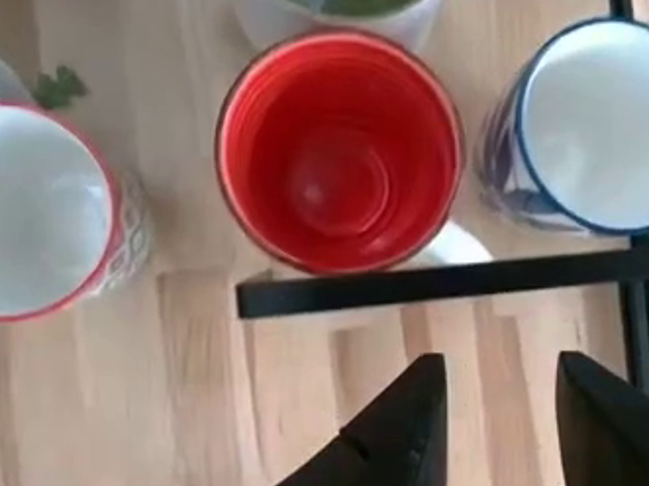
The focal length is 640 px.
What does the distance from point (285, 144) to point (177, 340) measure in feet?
0.456

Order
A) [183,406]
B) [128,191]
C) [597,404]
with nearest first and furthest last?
[597,404] → [128,191] → [183,406]

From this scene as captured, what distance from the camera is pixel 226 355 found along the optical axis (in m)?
0.373

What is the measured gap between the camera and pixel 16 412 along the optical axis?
0.370 metres

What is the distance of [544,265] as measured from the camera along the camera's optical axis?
19.8cm

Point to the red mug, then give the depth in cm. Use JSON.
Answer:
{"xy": [338, 151], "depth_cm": 32.2}

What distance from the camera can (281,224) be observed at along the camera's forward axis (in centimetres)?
28.6

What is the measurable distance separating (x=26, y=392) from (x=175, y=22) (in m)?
0.217

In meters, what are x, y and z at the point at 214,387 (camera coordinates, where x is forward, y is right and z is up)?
(0.373, -0.060, -0.081)

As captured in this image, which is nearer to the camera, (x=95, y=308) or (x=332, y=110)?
(x=332, y=110)

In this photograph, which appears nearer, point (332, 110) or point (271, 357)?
point (332, 110)

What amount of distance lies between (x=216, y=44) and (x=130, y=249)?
0.456ft

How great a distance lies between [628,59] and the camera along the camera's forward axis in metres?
0.240

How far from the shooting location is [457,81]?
0.364m

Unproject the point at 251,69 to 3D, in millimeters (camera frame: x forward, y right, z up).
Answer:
(231, -24, 60)

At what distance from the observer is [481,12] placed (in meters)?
0.367

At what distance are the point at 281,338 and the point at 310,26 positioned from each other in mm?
183

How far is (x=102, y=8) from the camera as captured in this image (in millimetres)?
381

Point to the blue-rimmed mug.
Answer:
(616,124)
